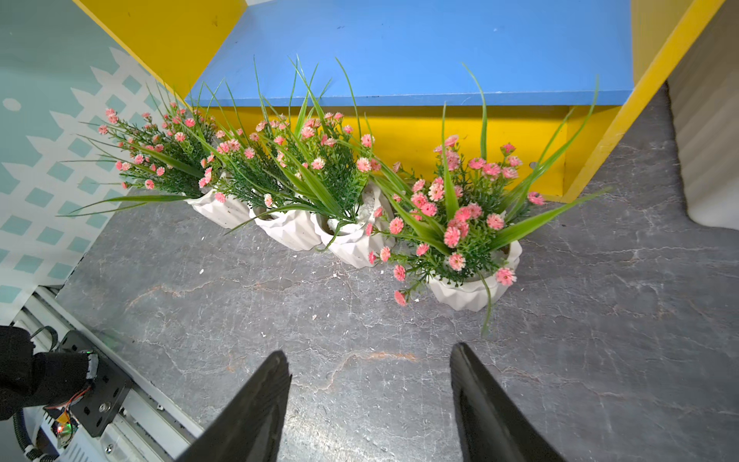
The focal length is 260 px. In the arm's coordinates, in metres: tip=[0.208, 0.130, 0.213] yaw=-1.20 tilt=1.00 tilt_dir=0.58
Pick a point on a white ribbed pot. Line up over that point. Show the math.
White ribbed pot: at (465, 297)
Going straight down, the gripper lands at: (424, 375)
Gap right in the picture ~ 0.048 m
Gap up in the picture ~ 0.057 m
Picture right, in the arm's axes = (cos(yaw), sin(yaw)) = (cos(-1.20), sin(-1.20)) = (0.362, -0.932)
Picture up, in the arm's axes = (-sin(yaw), cos(yaw)) = (0.932, 0.362)
Move = gap right * picture right + gap up * picture up = 0.048 * (0.362, -0.932) + 0.057 * (0.932, 0.362) = (0.071, -0.024) m
New position = tip + move = (0.208, 0.130) + (0.071, -0.024) = (0.279, 0.106) m
Distance to move = sqrt(0.071**2 + (-0.024)**2) = 0.075 m
Lined up already (within 0.02 m)? 0.075 >= 0.02, so no
